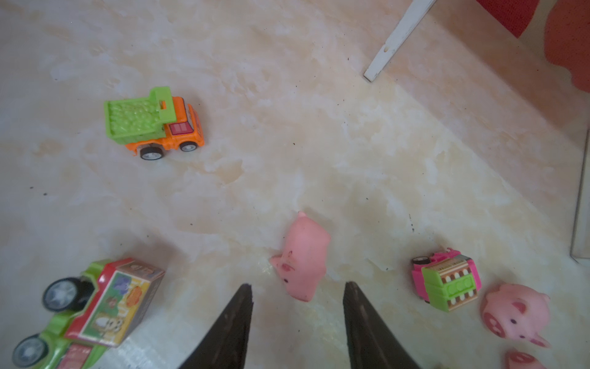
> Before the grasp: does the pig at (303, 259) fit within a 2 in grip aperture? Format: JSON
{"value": true}
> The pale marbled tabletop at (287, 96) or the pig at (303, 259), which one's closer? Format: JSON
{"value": "pig"}
